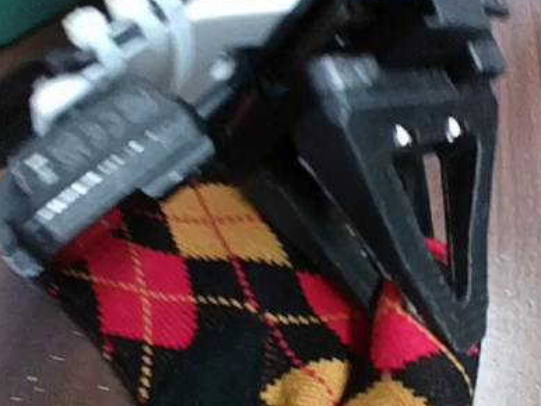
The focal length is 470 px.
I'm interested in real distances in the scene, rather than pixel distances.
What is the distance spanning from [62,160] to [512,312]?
0.156 metres

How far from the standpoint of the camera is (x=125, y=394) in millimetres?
140

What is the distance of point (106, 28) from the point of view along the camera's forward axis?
9.4 centimetres

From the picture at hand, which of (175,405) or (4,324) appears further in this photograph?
(4,324)

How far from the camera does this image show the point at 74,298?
149 millimetres

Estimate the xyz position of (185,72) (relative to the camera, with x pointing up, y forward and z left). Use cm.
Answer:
(3.1, 11.0, 2.1)

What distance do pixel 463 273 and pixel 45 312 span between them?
0.141 m

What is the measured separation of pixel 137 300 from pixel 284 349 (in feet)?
0.164

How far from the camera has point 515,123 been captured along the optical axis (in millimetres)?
217

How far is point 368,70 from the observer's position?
10.8cm

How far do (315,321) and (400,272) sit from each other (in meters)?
0.040

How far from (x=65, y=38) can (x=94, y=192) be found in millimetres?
210

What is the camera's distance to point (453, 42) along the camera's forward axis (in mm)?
112

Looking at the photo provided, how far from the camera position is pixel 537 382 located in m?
0.140

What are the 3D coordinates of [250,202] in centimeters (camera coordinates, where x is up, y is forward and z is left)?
(0.0, 15.8, 0.7)

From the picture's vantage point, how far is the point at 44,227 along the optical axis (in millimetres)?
83

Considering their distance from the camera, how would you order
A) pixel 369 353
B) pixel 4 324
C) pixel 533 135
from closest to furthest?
pixel 369 353 < pixel 4 324 < pixel 533 135

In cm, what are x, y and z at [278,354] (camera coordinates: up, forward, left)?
(-4.6, 13.7, -0.2)

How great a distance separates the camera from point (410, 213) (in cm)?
11.4

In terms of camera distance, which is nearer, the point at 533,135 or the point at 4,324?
the point at 4,324

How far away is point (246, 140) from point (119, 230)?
59 millimetres

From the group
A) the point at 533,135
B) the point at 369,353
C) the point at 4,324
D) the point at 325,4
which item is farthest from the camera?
the point at 533,135

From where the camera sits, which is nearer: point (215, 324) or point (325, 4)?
point (325, 4)
